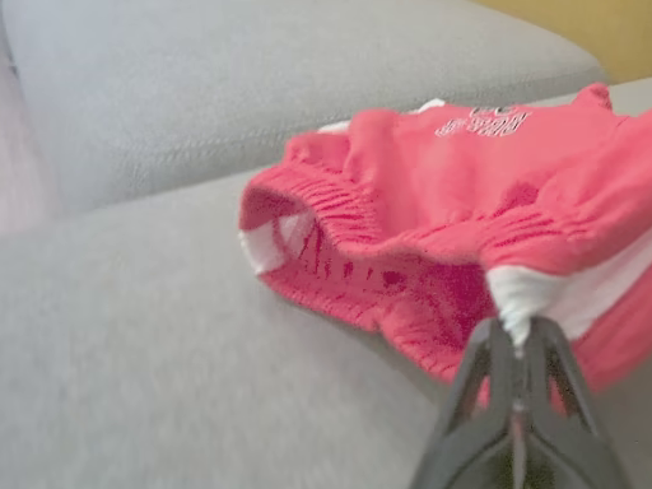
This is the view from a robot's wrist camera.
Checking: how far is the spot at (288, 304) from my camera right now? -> Roughly 249 millimeters.
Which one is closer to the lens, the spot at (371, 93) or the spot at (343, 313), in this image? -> That would be the spot at (343, 313).
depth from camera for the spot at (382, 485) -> The camera is 173 millimeters from the spot at (382, 485).
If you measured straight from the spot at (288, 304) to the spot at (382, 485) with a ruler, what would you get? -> Estimated: 93 millimeters.
